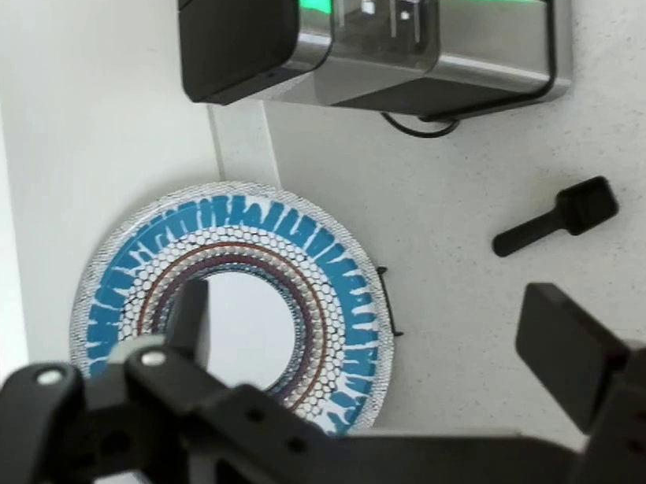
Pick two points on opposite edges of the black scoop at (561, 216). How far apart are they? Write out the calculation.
Physical size ~ 13.8 cm
Edge pixels: (493, 251), (611, 192)
Apparent size = sqrt((611 - 493)**2 + (251 - 192)**2) = 132 px
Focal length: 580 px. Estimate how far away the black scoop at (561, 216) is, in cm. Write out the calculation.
Depth = focal length * physical size / apparent size = 580 * 13.8 / 132 = 60.6 cm
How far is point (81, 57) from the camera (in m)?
0.88
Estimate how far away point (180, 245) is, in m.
0.81
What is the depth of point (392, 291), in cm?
79.7
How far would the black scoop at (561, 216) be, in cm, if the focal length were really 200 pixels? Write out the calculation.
Depth = focal length * physical size / apparent size = 200 * 13.8 / 132 = 20.9 cm
